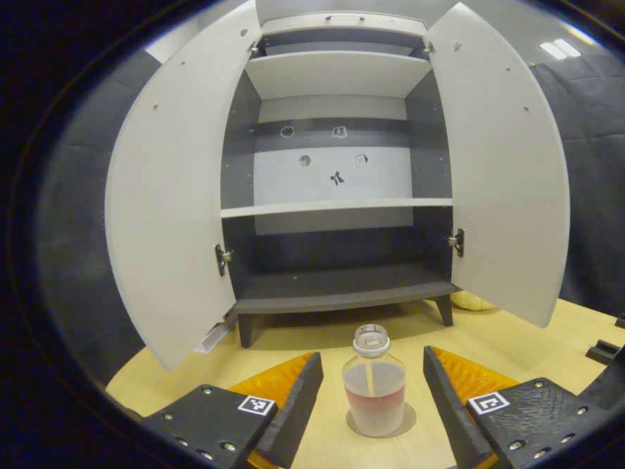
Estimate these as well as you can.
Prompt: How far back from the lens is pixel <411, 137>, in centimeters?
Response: 61.7

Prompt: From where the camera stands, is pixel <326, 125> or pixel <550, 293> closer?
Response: pixel <550, 293>

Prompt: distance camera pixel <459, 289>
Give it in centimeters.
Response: 37.9

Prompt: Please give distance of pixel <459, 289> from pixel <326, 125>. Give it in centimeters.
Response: 65.0

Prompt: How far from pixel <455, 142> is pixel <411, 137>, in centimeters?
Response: 28.9

